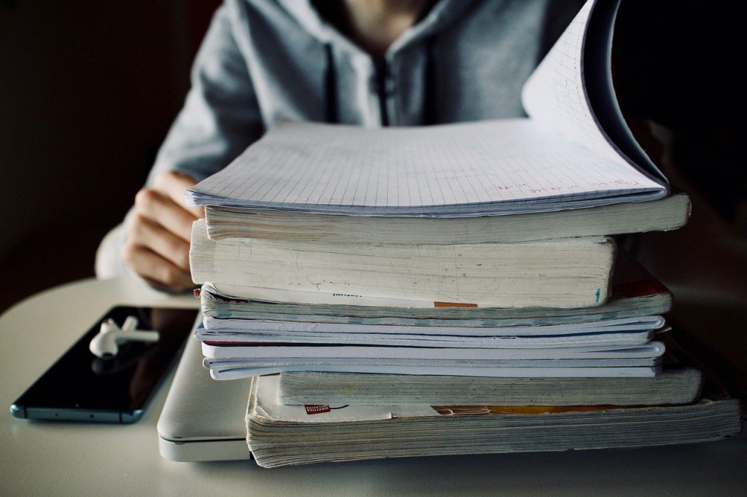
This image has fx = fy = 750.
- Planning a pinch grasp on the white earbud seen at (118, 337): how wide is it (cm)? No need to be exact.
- 2cm
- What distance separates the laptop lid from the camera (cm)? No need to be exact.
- 34cm
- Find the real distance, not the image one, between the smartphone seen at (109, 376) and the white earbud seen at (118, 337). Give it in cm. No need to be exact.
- 3cm
